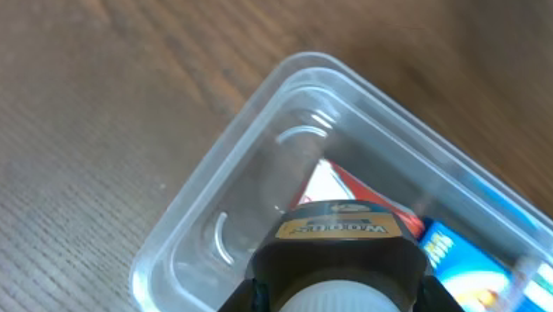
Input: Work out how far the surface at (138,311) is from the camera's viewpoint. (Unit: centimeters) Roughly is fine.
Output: Close to 29 cm.
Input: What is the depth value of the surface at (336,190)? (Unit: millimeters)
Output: Somewhere near 253 mm.
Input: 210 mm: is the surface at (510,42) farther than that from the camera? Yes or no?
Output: yes
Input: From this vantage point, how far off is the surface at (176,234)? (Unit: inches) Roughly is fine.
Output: The depth is 11 in.
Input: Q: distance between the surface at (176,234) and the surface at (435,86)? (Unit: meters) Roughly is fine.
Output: Just about 0.19 m.
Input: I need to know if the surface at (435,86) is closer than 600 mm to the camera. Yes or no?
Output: yes
